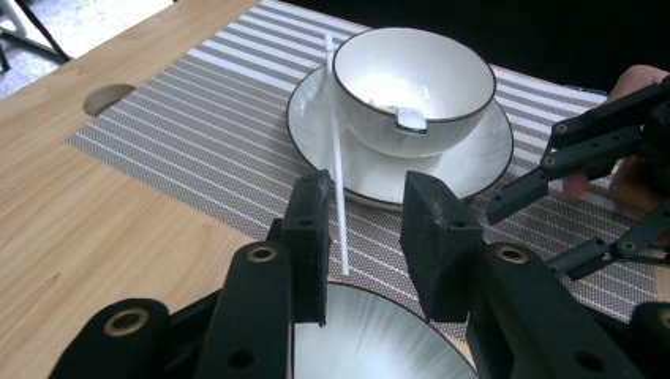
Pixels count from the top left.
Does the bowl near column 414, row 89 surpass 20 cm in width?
No

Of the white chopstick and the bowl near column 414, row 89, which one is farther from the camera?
The bowl

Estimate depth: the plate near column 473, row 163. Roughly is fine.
~28 cm

